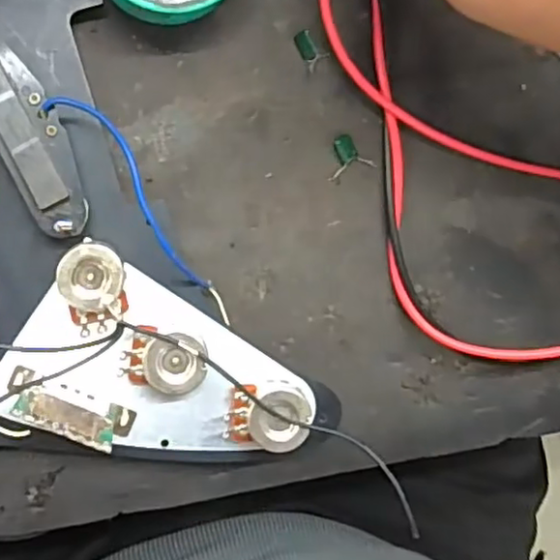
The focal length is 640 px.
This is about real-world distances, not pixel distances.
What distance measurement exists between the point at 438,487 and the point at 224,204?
334 mm

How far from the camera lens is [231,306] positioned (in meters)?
0.263

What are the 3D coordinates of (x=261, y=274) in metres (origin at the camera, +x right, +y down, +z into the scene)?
(-0.008, -0.004, 0.264)

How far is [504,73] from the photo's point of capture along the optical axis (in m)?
0.278

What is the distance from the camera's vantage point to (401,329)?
0.933 ft

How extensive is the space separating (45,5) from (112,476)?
0.604ft

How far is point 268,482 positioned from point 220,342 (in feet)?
0.243

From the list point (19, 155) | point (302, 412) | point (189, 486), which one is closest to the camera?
point (19, 155)

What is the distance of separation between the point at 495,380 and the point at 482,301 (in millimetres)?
36

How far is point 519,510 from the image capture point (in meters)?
0.537

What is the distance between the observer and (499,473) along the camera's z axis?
0.520 meters

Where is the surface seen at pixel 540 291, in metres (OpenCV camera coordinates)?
(0.112, 0.003, 0.299)

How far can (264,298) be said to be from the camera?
10.49 inches

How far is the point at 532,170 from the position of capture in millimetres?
284

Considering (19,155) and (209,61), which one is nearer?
(19,155)

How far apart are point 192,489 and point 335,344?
0.273 feet

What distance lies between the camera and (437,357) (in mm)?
292

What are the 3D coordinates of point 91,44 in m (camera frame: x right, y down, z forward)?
(-0.073, -0.091, 0.232)

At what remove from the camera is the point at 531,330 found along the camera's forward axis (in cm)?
30.1

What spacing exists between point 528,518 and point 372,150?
38.9 cm

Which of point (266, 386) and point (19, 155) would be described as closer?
point (19, 155)

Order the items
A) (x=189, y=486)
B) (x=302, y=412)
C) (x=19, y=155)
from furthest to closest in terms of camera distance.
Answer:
(x=189, y=486)
(x=302, y=412)
(x=19, y=155)

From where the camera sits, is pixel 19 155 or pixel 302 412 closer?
pixel 19 155
